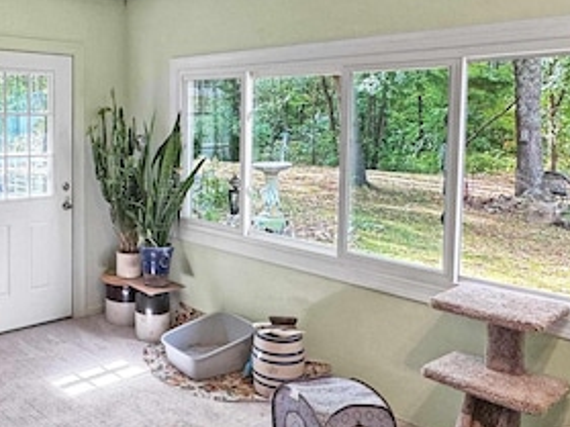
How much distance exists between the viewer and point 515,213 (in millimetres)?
3509

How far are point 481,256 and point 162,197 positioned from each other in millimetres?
2265

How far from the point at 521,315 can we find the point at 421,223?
3.19 ft

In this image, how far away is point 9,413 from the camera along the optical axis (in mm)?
3547

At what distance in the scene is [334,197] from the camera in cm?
426

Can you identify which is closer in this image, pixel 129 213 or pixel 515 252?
pixel 515 252

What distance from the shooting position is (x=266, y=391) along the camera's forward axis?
403 centimetres

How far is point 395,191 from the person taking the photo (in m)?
3.94

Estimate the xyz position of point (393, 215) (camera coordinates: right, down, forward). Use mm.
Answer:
(531, 23, 3960)

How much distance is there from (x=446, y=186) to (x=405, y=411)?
1142 mm

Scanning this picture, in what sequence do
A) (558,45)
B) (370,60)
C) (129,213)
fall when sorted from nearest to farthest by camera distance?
(558,45)
(370,60)
(129,213)

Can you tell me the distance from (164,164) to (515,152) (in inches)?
93.5

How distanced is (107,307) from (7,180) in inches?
46.7

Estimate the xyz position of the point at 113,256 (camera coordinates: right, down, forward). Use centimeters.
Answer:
(-131, 33, 551)

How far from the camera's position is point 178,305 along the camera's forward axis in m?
5.16

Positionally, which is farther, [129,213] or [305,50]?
[129,213]

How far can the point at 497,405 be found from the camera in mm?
2913

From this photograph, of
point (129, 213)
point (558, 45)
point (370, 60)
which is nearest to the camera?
point (558, 45)

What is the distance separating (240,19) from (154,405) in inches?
93.8

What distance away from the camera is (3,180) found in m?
4.78

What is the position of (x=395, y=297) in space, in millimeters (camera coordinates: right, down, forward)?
(541, 436, 3887)

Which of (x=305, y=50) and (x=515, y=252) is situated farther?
(x=305, y=50)

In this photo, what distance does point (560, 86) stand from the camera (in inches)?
132
